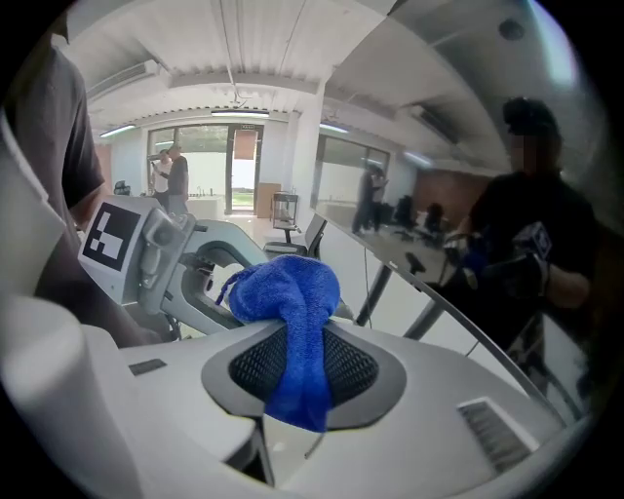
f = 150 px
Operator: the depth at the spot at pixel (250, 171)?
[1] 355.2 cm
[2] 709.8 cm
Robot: 1
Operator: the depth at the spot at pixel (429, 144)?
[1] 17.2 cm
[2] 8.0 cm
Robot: 1
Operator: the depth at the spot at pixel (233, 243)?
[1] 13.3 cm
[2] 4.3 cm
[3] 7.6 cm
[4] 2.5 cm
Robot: 1
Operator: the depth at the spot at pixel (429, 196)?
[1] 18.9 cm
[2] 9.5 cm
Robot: 1
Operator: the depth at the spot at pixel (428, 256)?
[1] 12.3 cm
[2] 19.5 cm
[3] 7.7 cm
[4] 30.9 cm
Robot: 2
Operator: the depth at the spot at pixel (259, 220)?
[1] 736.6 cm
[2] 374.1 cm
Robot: 2
